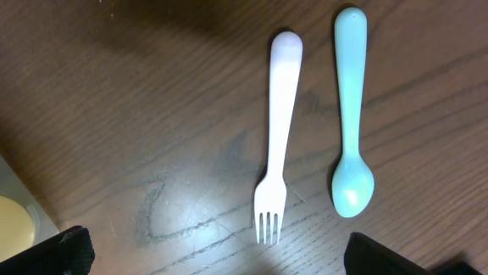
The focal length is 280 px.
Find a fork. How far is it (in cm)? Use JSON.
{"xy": [285, 58], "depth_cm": 18.9}
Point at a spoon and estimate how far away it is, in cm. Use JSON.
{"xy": [353, 182], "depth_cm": 21.0}
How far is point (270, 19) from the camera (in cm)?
19.0
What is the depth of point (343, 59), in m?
0.192
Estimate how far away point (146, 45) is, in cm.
19.3
